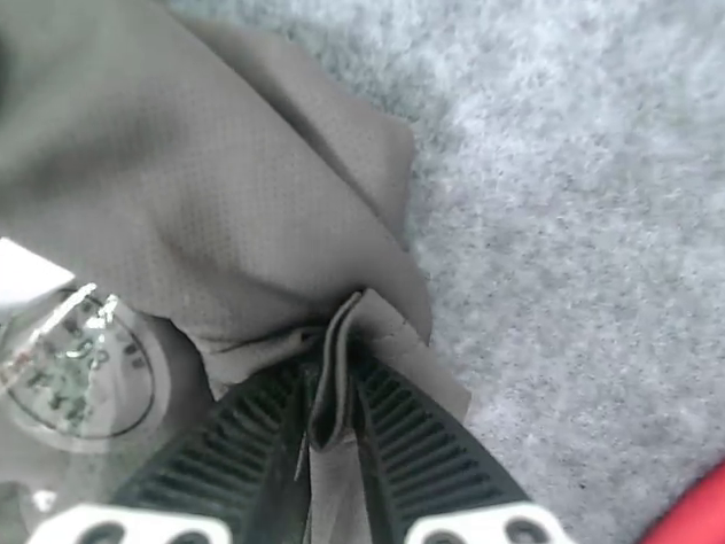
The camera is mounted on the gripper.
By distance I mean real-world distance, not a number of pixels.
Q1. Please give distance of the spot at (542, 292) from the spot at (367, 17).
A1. 77 millimeters

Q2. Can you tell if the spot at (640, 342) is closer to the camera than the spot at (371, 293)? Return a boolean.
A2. false

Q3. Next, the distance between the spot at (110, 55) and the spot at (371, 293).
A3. 68 millimeters

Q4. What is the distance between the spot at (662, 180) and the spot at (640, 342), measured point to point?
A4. 43 millimeters

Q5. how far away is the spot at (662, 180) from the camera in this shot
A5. 122 millimeters

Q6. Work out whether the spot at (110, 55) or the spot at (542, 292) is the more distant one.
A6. the spot at (542, 292)

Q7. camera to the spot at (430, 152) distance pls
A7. 119 millimeters

